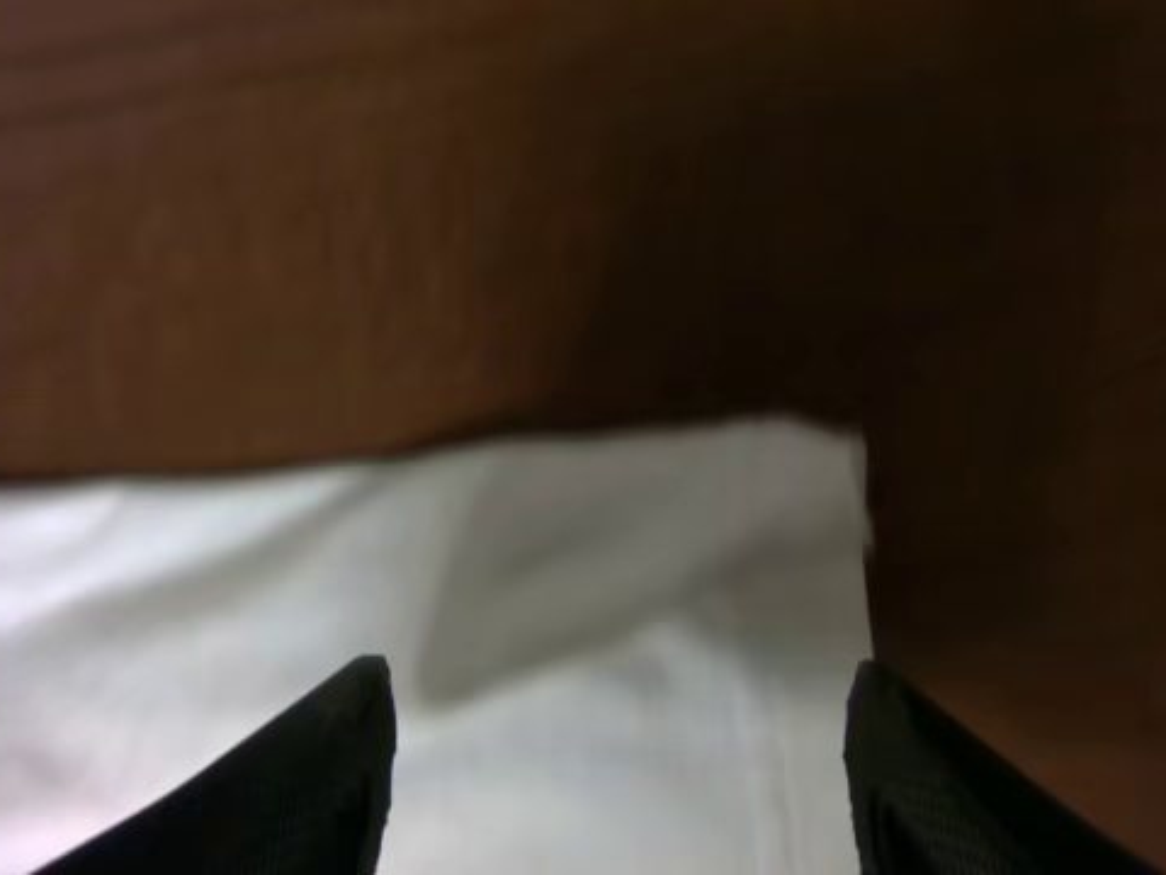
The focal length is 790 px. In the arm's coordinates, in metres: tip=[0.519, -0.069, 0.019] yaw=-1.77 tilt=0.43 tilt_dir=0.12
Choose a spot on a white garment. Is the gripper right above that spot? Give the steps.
White garment: at (598, 586)
Spot straight below the gripper: (645, 659)
Offset right in the image ≈ -0.007 m
Offset up in the image ≈ 0.011 m
Image right, in the arm's axes = (cos(yaw), sin(yaw)) = (cos(-1.77), sin(-1.77)) = (-0.198, -0.980)
Image up, in the arm's axes = (-sin(yaw), cos(yaw)) = (0.980, -0.198)
Move = offset right × image right + offset up × image up = -0.007 × (-0.198, -0.980) + 0.011 × (0.980, -0.198) = (0.012, 0.005) m
Goal = tip + move = (0.519, -0.069) + (0.012, 0.005) = (0.531, -0.064) m
Distance to move = √(0.012² + 0.005²) = 0.013 m
Lined up (within 0.02 m)? 0.013 < 0.02, so yes
